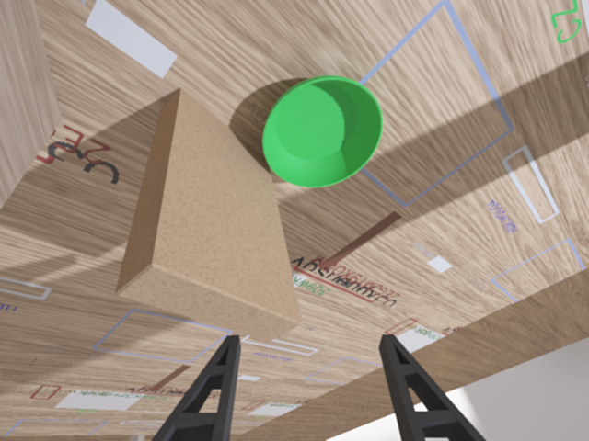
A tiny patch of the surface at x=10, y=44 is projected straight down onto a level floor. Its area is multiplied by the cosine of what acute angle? about 90 degrees
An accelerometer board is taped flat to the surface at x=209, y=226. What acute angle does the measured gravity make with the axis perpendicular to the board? about 90 degrees
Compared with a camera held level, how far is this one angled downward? about 43 degrees
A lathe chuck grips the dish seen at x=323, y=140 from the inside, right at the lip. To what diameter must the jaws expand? about 7.0 centimeters
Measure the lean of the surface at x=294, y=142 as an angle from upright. about 90 degrees
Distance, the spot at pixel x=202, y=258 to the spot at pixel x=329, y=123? about 13.0 centimeters
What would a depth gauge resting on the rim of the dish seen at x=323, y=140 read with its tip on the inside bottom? about 1.8 centimeters
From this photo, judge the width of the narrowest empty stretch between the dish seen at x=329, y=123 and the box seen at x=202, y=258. about 0.4 centimeters
